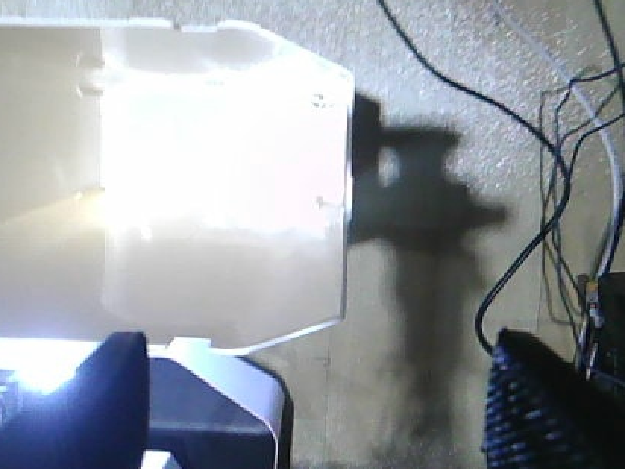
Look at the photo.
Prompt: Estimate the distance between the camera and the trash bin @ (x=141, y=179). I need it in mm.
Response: roughly 852 mm

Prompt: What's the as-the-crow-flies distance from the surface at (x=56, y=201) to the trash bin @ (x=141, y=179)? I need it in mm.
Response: roughly 131 mm

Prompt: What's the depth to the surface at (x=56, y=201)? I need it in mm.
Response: roughly 737 mm

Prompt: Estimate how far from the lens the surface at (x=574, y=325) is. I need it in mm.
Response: roughly 919 mm

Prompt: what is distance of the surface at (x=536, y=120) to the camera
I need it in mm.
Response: roughly 903 mm

